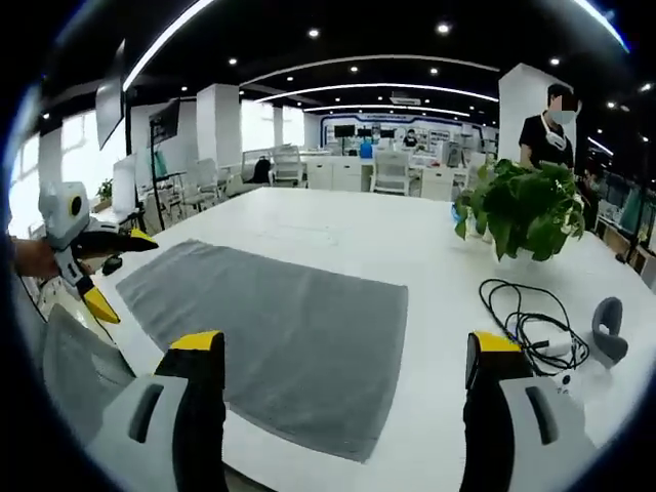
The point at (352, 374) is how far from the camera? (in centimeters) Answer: Looks like 25.3 cm.
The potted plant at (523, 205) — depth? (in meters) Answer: That's 0.331 m.
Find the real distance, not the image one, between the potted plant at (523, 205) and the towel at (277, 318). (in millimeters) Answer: Approximately 539 mm.
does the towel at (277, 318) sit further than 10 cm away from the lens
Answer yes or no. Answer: Yes.
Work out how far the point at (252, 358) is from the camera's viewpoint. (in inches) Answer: 10.6 in from the camera.
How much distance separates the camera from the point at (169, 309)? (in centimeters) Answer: Estimated at 33.4 cm.
